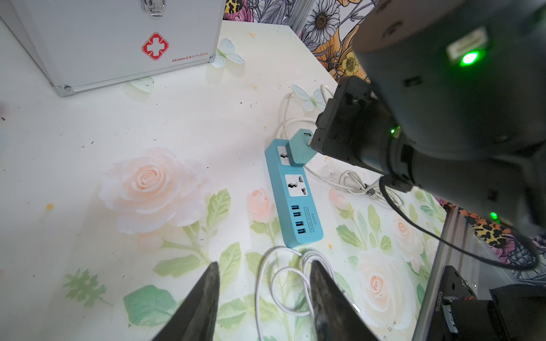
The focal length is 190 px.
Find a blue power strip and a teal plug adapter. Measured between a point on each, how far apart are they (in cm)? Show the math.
Blue power strip: at (277, 182), depth ≈ 30.3 cm
Teal plug adapter: at (300, 148), depth ≈ 29.1 cm
Gap in the image plane ≈ 6.1 cm
Depth gap = 30.3 - 29.1 = 1.2 cm
Distance = sqrt(gap in the image plane^2 + depth gap^2) = sqrt(6.1^2 + 1.2^2) = 6.2 cm
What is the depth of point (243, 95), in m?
0.394
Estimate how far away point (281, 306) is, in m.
0.235
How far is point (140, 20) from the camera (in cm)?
24.6
